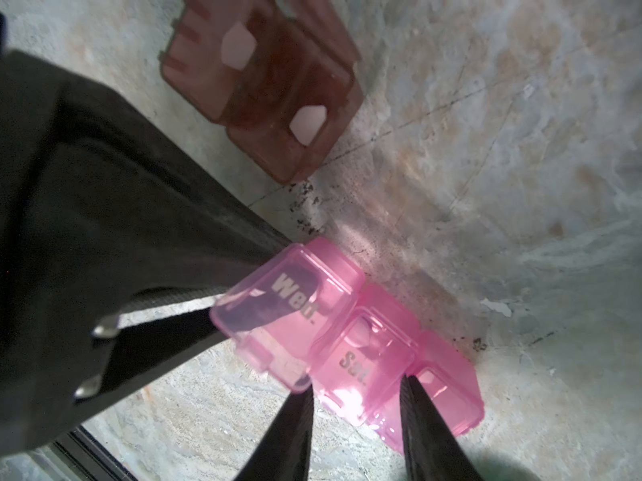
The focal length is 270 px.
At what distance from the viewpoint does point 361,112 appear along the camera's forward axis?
0.314ft

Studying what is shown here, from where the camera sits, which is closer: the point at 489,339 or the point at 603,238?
the point at 603,238

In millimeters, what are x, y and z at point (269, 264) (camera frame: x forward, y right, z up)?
(84, -15, -7)

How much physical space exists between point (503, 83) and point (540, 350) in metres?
0.091

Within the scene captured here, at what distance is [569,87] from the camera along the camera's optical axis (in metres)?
0.073

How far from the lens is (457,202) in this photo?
92 mm

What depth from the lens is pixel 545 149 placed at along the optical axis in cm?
7.9

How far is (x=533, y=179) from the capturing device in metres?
0.082

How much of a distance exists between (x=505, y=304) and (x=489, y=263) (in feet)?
0.053

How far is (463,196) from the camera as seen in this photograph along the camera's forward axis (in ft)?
0.298

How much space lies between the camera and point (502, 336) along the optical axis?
0.324 ft

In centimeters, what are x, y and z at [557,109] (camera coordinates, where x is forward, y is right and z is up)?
(7.5, 7.2, 3.7)

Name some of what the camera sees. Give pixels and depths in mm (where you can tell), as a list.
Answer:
- pink pillbox [376, 333]: 92 mm
- brown pillbox [275, 95]
- table [542, 208]: 83 mm

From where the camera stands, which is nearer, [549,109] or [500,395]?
[549,109]

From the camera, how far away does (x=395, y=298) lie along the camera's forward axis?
110 millimetres

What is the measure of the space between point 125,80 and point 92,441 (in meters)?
0.252

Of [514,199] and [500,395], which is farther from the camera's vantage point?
[500,395]
